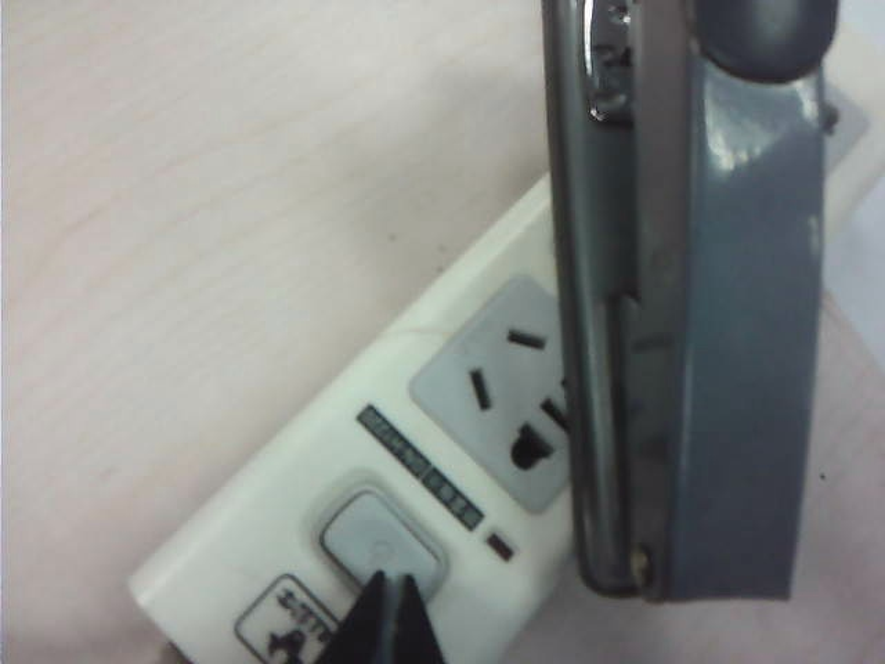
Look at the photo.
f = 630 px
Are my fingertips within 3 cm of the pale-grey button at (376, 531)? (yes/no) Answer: Yes
